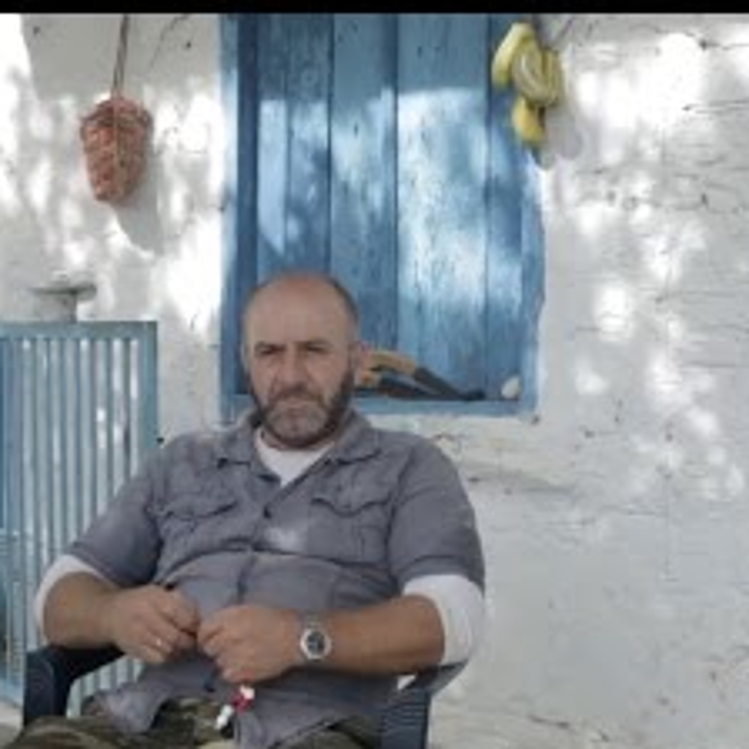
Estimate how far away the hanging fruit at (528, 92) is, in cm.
367.4
